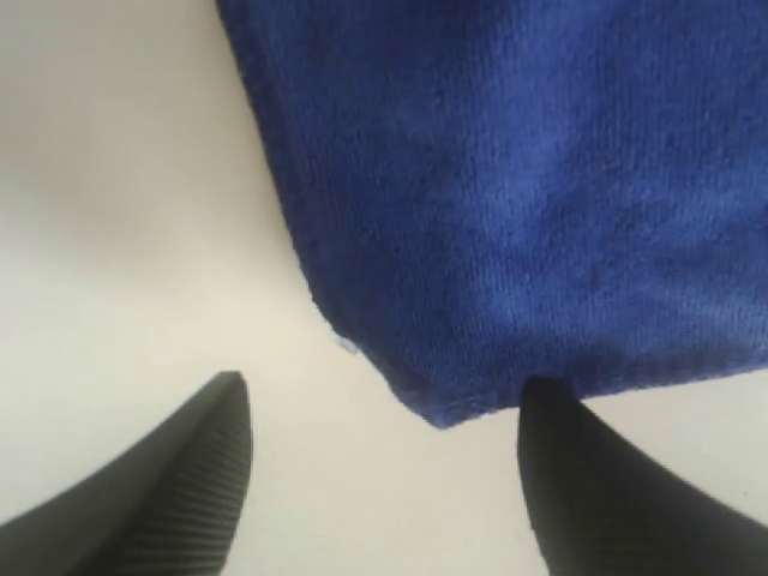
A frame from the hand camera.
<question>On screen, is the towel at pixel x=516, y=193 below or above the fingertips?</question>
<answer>In the frame, the towel at pixel x=516, y=193 is above the fingertips.</answer>
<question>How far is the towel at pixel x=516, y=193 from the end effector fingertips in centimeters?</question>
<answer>The towel at pixel x=516, y=193 lies roughly 5.3 cm from the fingertips.</answer>
